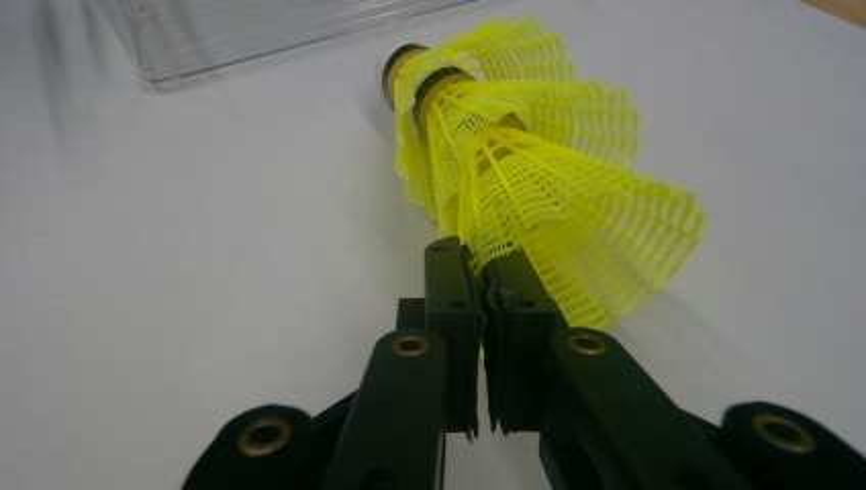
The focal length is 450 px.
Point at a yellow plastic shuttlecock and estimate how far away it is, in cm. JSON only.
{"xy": [517, 133], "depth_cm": 10.4}
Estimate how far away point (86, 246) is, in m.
0.146
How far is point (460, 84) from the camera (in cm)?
12.6
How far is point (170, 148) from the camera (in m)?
0.173
